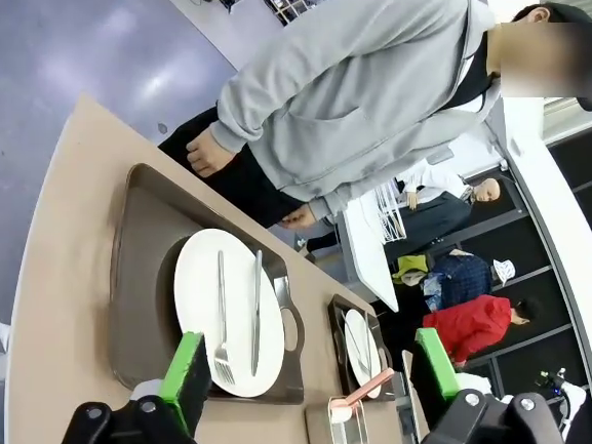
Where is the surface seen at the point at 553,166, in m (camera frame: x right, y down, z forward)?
(2.985, -0.675, 3.584)

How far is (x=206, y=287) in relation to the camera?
0.505 m

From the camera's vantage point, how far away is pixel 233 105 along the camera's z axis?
60.5 cm

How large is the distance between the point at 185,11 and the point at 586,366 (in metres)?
5.189

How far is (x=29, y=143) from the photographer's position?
1045mm

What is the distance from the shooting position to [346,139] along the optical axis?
730mm

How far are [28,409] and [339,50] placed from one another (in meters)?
0.627

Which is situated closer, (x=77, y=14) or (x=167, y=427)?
(x=167, y=427)

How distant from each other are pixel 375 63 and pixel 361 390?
0.604 meters

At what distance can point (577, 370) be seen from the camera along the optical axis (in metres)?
3.084

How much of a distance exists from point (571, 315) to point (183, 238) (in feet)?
14.119

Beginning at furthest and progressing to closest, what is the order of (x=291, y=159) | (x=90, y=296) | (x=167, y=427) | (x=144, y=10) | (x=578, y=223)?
(x=578, y=223)
(x=144, y=10)
(x=291, y=159)
(x=90, y=296)
(x=167, y=427)

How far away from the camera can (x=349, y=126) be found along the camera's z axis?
2.316ft

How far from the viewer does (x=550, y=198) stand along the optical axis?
3520 mm

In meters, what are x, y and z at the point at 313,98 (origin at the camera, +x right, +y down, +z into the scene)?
(0.033, -0.238, 0.695)

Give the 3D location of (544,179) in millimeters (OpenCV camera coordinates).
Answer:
(2835, -509, 3597)

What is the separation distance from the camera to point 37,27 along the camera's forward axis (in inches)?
45.76

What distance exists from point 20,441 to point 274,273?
0.546m

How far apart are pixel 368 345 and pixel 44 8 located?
6.297ft

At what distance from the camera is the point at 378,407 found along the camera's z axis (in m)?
0.974

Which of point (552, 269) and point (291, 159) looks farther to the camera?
point (552, 269)

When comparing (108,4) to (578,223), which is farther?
(578,223)

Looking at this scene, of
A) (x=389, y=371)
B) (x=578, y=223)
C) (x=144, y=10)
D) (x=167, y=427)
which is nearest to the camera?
(x=167, y=427)
